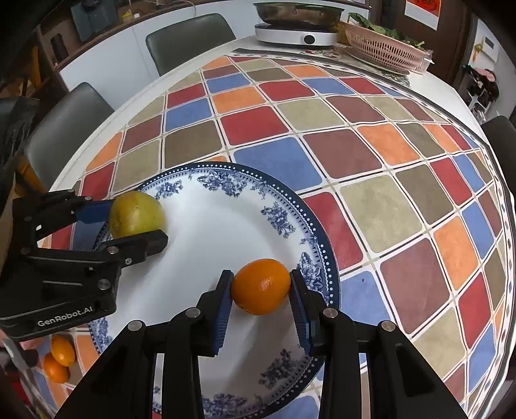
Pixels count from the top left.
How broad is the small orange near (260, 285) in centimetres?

About 2.8cm

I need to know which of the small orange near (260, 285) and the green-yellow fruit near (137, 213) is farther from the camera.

The green-yellow fruit

